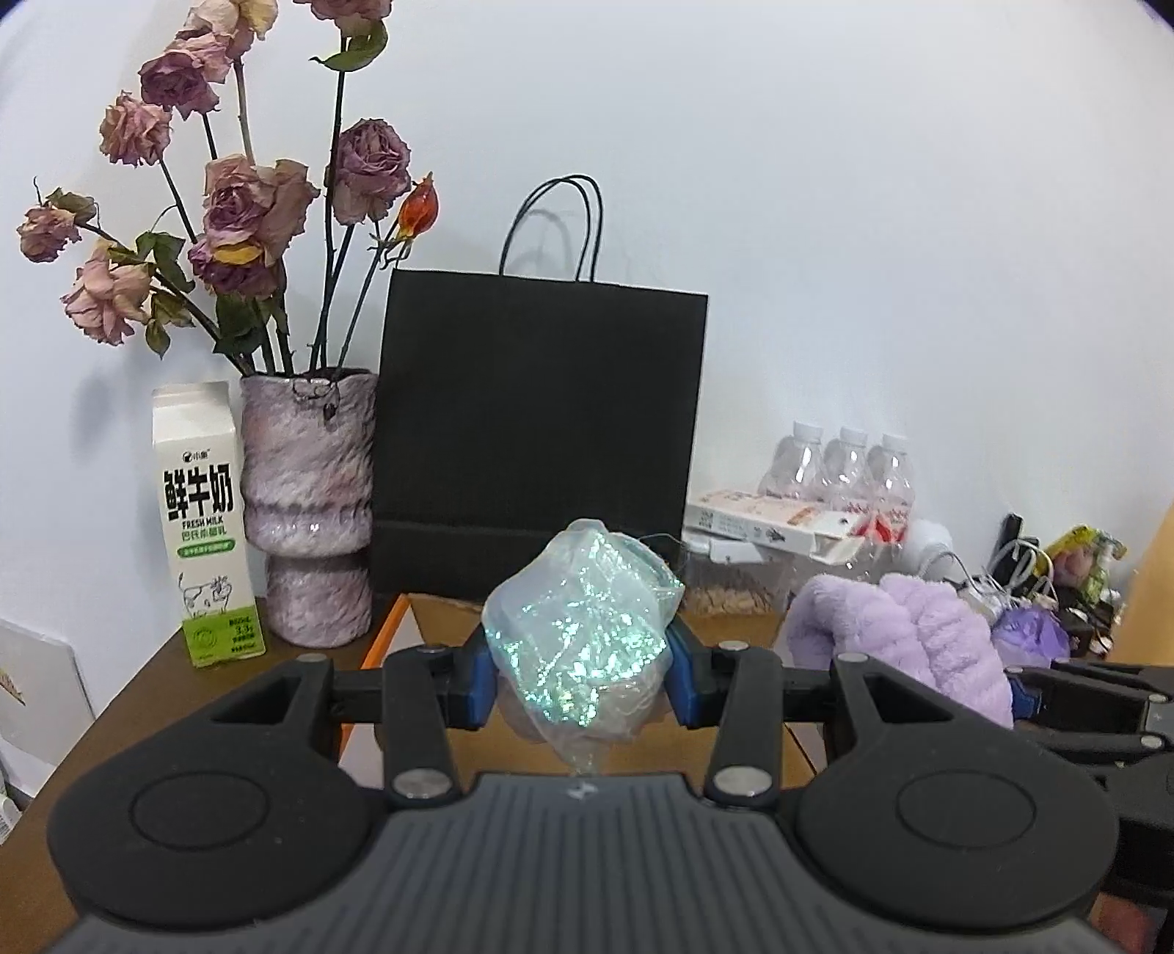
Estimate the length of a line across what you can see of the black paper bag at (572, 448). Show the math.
True size ≈ 24.9 cm
Edge pixels: (375, 434), (690, 457)
Apparent size = √((690 − 375)² + (457 − 434)²) = 316 px
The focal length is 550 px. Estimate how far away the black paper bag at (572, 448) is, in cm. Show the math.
Depth = focal length × true size ÷ apparent size = 550 × 24.9 ÷ 316 = 43.3 cm
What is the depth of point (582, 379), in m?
0.41
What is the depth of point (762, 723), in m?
0.07
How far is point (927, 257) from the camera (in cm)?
52.6
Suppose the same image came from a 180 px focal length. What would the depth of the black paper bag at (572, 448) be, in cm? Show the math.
Depth = focal length × true size ÷ apparent size = 180 × 24.9 ÷ 316 = 14.2 cm
